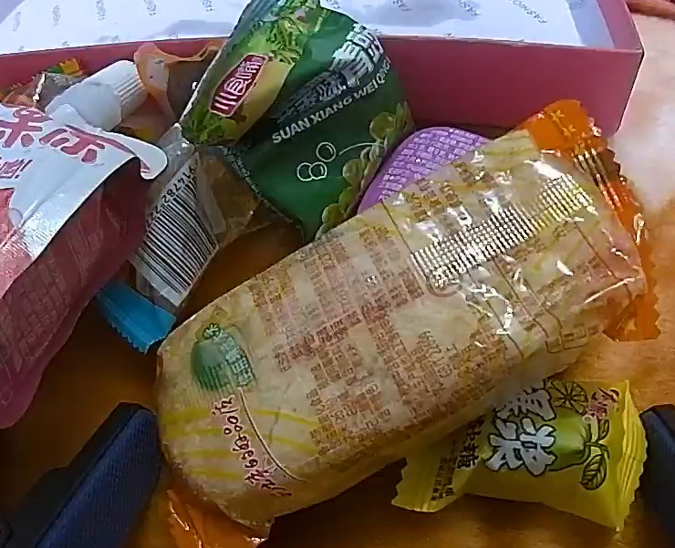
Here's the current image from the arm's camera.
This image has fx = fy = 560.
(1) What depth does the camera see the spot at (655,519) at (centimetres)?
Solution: 9.1 centimetres
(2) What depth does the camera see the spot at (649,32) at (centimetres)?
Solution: 19.2 centimetres
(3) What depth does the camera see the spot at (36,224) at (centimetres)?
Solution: 8.7 centimetres
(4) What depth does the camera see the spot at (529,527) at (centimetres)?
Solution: 9.5 centimetres
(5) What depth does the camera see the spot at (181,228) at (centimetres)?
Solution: 12.1 centimetres
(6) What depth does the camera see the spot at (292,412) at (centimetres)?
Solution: 8.8 centimetres
